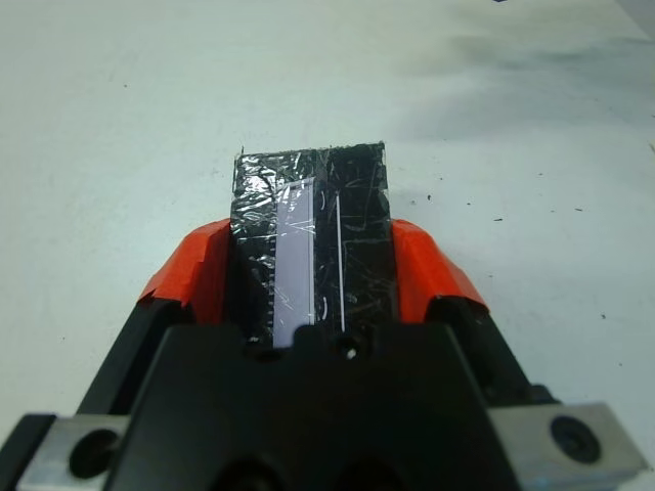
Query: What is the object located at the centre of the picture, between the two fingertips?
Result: It is a black rectangular object with a glossy, wrinkled surface and a pale strip on it.
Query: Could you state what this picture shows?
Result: The picture shows a gripper with red-orange fingertips grasping a shiny black rectangular item above a pale surface.
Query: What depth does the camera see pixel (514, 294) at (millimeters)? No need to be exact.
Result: About 116 mm.
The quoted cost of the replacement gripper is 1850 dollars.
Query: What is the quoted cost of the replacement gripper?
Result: 1850 dollars
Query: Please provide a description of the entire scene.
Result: A robotic gripper with a dark body and red-orange fingertips holds a black rectangular object with a shiny, wrinkled surface. The object bears a pale strip and a thin white line. Beneath it is a light-coloured surface scattered with small dark specks.
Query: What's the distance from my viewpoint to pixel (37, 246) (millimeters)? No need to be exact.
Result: It's roughly 145 mm from the lens.
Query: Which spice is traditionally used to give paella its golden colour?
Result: Saffron
